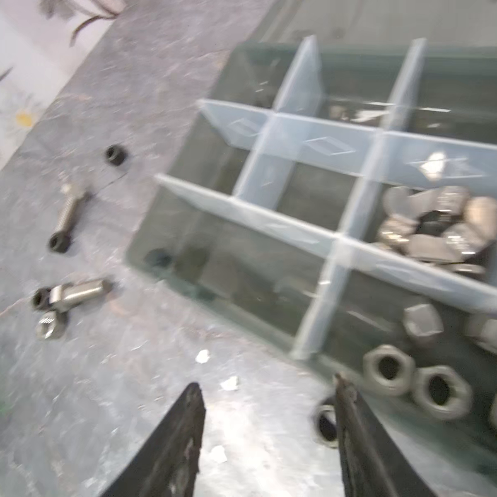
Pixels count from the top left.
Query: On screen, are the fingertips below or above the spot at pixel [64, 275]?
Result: below
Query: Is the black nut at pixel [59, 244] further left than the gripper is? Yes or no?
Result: yes
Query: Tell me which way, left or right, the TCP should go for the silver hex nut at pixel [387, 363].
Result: right
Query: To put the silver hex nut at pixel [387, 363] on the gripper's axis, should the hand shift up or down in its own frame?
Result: down
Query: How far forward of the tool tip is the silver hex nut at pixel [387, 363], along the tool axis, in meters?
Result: about 0.052 m
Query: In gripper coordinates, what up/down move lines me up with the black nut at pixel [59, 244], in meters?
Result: down by 0.056 m
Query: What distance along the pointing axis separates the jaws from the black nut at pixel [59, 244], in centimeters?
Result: about 21.3 cm
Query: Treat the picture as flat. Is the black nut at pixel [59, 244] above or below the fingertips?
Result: above
